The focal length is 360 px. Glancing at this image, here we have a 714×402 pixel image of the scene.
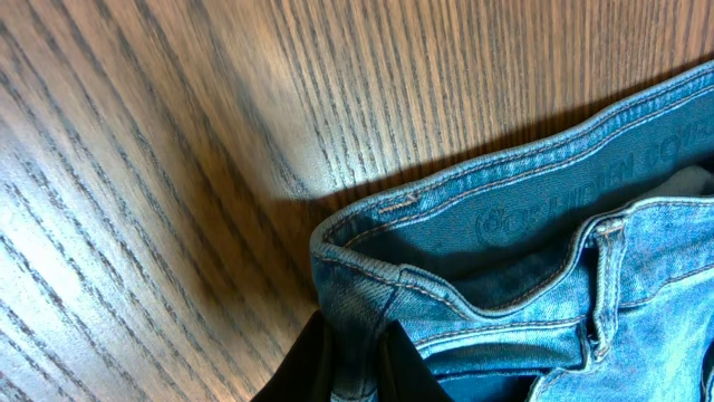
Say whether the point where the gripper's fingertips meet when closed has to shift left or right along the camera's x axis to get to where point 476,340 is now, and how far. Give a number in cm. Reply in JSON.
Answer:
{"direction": "right", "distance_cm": 3.9}

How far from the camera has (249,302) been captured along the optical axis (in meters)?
0.096

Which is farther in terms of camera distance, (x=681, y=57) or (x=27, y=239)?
(x=681, y=57)

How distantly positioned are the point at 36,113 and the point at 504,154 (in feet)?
0.365

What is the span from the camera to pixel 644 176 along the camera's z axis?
0.126 meters

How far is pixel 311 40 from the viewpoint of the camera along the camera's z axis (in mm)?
81

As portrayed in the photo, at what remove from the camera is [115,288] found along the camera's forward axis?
0.274 feet

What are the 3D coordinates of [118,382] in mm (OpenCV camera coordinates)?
(-61, 46, 91)

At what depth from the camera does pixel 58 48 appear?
66 millimetres

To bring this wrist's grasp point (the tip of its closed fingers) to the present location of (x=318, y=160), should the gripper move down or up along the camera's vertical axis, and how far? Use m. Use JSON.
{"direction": "up", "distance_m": 0.044}

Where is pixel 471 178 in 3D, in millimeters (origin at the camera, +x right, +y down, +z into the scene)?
(33, -7, 105)

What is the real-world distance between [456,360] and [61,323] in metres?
0.107

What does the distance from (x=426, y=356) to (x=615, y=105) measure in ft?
0.331

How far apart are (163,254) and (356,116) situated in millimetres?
57

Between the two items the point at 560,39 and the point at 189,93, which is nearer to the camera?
the point at 189,93

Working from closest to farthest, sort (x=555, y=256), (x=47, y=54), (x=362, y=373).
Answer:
(x=47, y=54) < (x=362, y=373) < (x=555, y=256)

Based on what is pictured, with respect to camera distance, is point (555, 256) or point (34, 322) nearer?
point (34, 322)

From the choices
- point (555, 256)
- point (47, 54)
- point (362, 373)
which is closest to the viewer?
point (47, 54)

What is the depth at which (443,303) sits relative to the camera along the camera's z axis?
10.0cm

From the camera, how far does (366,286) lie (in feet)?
0.291

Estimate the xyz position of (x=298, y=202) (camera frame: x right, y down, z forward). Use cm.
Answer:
(-1.5, 0.0, 9.2)

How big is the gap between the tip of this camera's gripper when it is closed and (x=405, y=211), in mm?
34

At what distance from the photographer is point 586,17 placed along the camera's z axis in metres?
0.105

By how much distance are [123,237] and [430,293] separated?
75 mm

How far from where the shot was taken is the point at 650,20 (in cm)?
11.3

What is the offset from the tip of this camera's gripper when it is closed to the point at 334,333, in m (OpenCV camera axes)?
(-0.005, -0.002, -0.009)

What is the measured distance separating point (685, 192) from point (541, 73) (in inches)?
2.99
